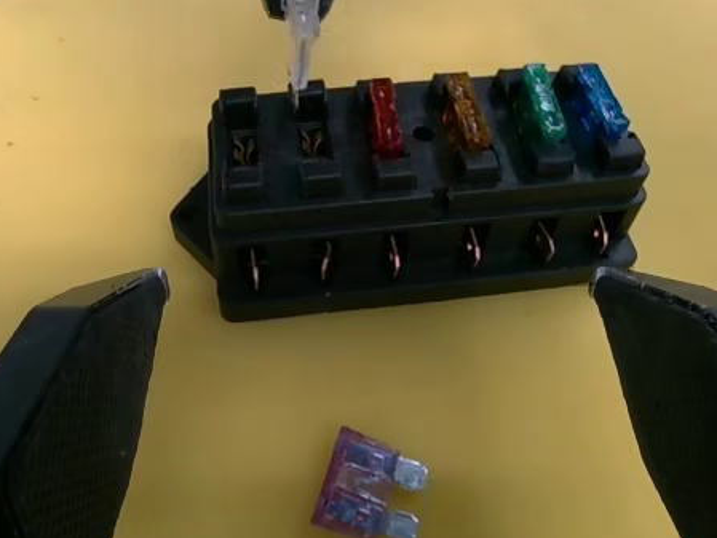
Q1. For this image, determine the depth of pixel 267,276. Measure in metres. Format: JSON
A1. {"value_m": 0.135}

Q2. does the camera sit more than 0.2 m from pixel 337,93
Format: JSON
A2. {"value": false}

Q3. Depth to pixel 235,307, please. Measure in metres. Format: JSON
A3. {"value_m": 0.133}

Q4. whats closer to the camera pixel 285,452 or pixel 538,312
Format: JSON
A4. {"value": "pixel 285,452"}

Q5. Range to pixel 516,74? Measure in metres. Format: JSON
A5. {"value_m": 0.142}

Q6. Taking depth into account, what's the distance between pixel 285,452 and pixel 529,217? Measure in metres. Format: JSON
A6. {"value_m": 0.069}

